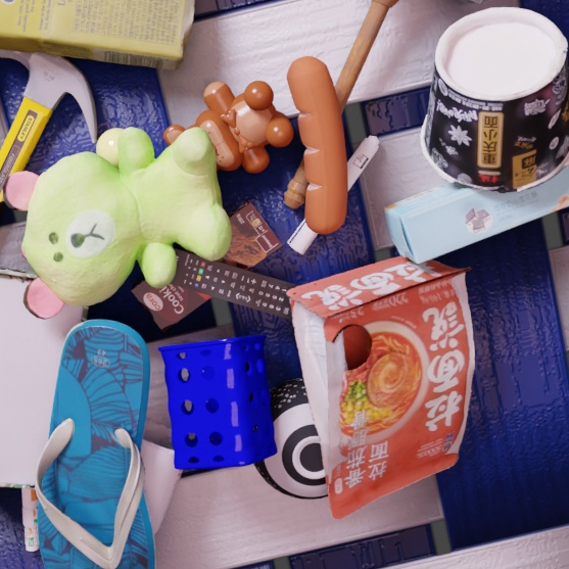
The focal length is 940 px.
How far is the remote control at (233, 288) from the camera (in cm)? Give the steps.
Edge pixels: (176, 267), (290, 302)
Physical size across the line of sight ≈ 11.1 cm
Size in pixels = √((290 - 176)² + (302 - 267)²) = 119 px
Distance = focal length · physical size / size in pixels = 940 · 11.1 / 119 = 87.7 cm
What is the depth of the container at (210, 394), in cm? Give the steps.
Edge pixels: (212, 339), (228, 467)
Physical size across the line of sight ≈ 12.0 cm
Size in pixels = √((228 - 212)² + (467 - 339)²) = 129 px
Distance = focal length · physical size / size in pixels = 940 · 12.0 / 129 = 87.4 cm
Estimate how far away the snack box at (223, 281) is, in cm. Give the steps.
Edge pixels: (158, 327), (277, 238)
Physical size across the line of sight ≈ 14.3 cm
Size in pixels = √((277 - 158)² + (327 - 238)²) = 149 px
Distance = focal length · physical size / size in pixels = 940 · 14.3 / 149 = 90.2 cm
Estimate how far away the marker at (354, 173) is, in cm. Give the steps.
Edge pixels: (376, 136), (293, 250)
Physical size across the line of sight ≈ 13.5 cm
Size in pixels = √((376 - 293)² + (250 - 136)²) = 141 px
Distance = focal length · physical size / size in pixels = 940 · 13.5 / 141 = 90.0 cm
